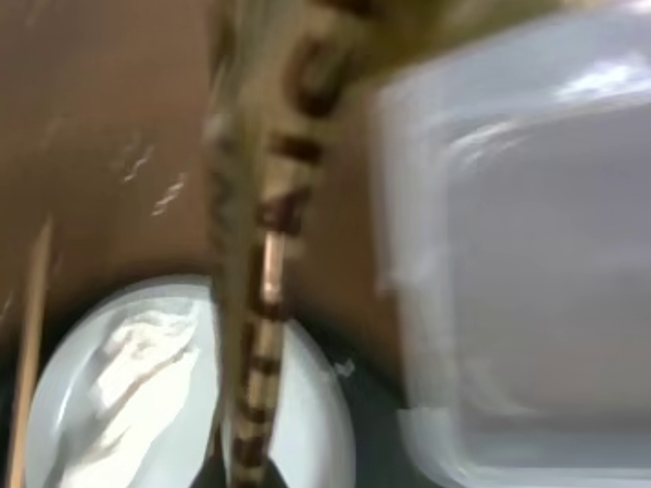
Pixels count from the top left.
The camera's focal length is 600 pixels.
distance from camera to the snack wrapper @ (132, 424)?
~323mm.
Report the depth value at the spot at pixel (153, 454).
~318mm.
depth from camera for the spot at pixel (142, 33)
~380mm.
